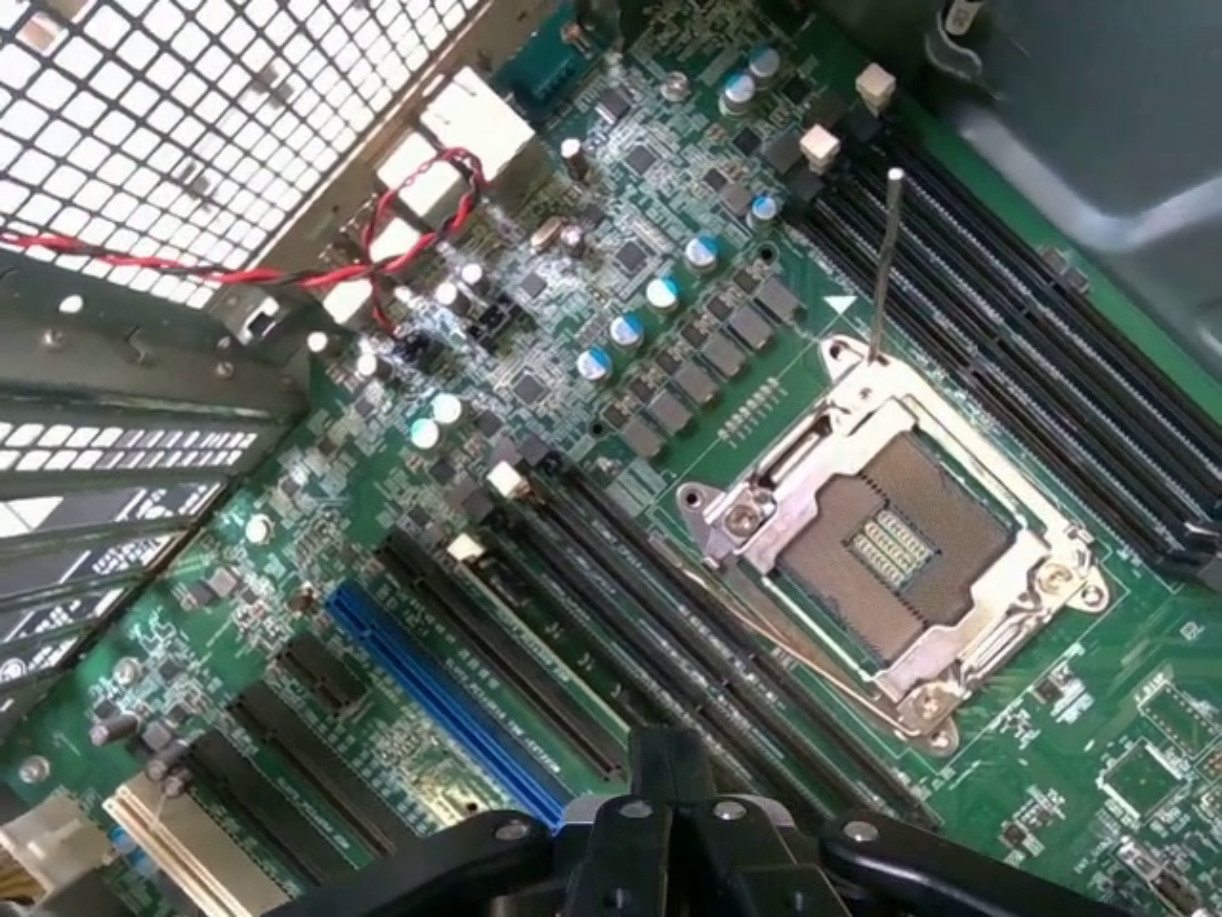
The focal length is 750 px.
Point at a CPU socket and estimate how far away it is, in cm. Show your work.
Position in the image: (884, 520)
Edges: (776, 443), (1006, 662)
Span in the image = √((1006 − 776)² + (662 − 443)²) = 318 px
Actual span ≈ 8.4 cm
Depth = focal length × actual span / span in the image = 750 × 8.4 / 318 = 19.8 cm
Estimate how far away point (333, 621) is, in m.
0.216
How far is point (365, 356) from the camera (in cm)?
20.2
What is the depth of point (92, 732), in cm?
20.8
